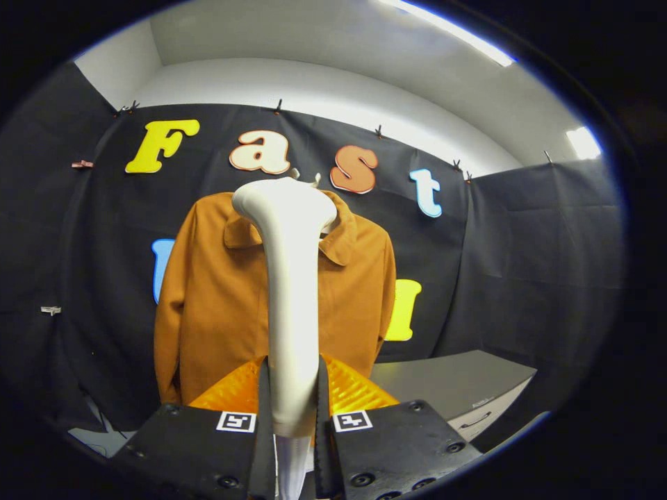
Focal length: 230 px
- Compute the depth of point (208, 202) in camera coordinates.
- 360 mm.
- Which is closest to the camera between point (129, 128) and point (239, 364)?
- Point (239, 364).
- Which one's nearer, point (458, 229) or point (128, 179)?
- Point (128, 179).
